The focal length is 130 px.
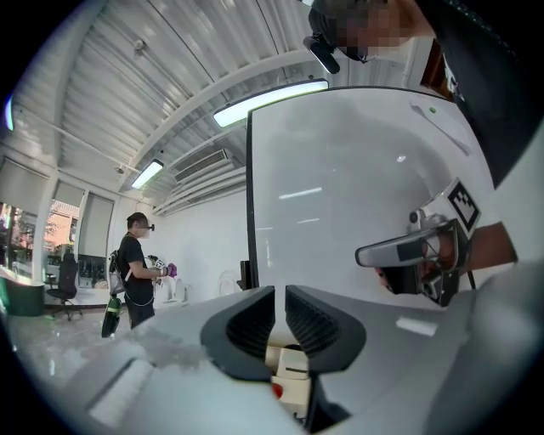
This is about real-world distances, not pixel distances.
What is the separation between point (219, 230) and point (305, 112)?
7.189ft

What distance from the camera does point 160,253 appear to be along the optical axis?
8.223 feet

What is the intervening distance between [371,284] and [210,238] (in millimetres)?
2418

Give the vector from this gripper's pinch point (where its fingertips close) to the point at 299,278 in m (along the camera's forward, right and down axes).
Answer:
(0.147, 0.042, 0.073)

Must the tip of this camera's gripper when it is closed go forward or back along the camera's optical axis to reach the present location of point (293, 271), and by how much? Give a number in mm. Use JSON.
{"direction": "forward", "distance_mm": 153}

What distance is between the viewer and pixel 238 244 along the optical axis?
199.4 centimetres

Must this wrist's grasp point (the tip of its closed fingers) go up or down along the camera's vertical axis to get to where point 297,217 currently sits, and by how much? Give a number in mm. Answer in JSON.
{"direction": "up", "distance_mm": 58}

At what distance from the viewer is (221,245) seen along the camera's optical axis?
2067mm

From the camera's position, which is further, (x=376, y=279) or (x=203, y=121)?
(x=203, y=121)

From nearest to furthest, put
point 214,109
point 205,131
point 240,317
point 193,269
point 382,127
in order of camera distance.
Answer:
point 240,317
point 382,127
point 214,109
point 205,131
point 193,269

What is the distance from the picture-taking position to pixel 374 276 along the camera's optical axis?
0.218m

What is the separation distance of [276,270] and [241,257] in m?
1.797

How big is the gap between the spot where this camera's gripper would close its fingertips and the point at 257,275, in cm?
18.6

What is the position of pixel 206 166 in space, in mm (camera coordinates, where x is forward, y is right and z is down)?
(1860, -1145, -873)

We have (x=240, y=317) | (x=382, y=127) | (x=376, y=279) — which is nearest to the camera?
(x=240, y=317)

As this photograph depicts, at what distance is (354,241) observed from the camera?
9.65 inches

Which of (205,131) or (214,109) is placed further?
(205,131)

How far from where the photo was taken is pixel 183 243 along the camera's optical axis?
234.6 cm

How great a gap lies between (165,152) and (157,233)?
2.295 meters

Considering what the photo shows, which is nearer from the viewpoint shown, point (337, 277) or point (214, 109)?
point (337, 277)

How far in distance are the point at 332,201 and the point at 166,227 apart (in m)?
3.742

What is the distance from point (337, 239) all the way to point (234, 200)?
7.241 ft

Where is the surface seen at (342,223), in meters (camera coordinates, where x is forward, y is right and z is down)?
(0.259, 0.144, 0.010)

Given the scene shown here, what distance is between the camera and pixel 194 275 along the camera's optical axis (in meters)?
2.059

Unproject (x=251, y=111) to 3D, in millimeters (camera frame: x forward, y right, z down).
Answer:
(420, -100, -431)

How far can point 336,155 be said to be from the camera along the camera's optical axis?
0.954 ft

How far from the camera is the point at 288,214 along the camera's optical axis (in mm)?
294
